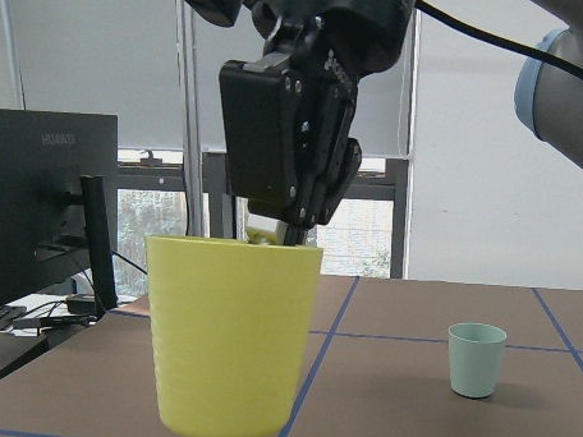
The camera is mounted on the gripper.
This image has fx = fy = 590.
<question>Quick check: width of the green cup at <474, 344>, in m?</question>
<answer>about 0.066 m</answer>
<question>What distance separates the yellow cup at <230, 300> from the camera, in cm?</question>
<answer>about 24.2 cm</answer>
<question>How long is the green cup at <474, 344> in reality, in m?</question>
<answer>about 0.107 m</answer>
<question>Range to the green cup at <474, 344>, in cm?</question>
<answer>about 76.1 cm</answer>
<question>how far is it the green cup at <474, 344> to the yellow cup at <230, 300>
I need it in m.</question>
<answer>about 0.560 m</answer>
